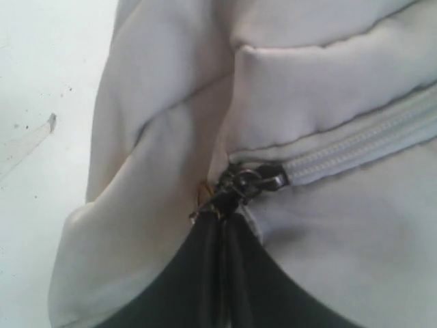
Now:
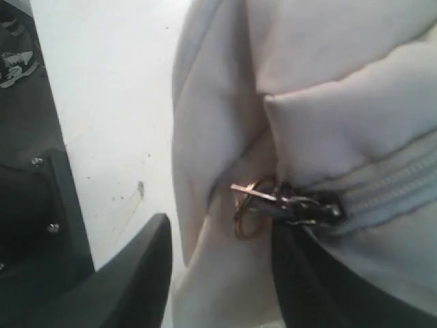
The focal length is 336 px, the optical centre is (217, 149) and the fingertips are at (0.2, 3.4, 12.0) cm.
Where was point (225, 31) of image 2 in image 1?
out of view
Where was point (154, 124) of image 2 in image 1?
[84, 57]
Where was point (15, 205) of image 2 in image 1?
out of view
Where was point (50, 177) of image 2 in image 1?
out of view
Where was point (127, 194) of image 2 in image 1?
[34, 124]
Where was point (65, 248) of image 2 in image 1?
out of view
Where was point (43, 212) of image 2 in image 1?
out of view
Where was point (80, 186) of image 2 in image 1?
out of view
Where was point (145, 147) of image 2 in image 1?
[68, 81]
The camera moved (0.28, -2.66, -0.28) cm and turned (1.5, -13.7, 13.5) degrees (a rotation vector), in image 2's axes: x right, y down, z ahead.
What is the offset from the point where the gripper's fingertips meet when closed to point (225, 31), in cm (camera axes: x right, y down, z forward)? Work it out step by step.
Match in image 1: out of view, so can't triangulate
Depth ≈ 11.7 cm
Right of the camera = (x − centre x) × depth / focal length = (225 − 217) × 11.7 / 336 = 0.3 cm
Down from the camera = (y − centre y) × depth / focal length = (31 − 149) × 11.7 / 336 = -4.1 cm
Offset = (right, down, depth) − fingertips = (0.3, -4.1, 11.7) − (0.2, 3.4, 12.0) = (0.1, -7.5, -0.3) cm
Between the fingers? no
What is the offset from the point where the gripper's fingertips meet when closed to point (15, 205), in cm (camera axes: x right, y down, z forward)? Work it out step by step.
Match in image 1: out of view, so can't triangulate
Depth ≈ 28.5 cm
Right of the camera = (x − centre x) × depth / focal length = (15 − 217) × 28.5 / 336 = -17.1 cm
Down from the camera = (y − centre y) × depth / focal length = (205 − 149) × 28.5 / 336 = 4.8 cm
Offset = (right, down, depth) − fingertips = (-17.1, 4.8, 28.5) − (0.2, 3.4, 12.0) = (-17.3, 1.4, 16.5) cm
Between the fingers? no
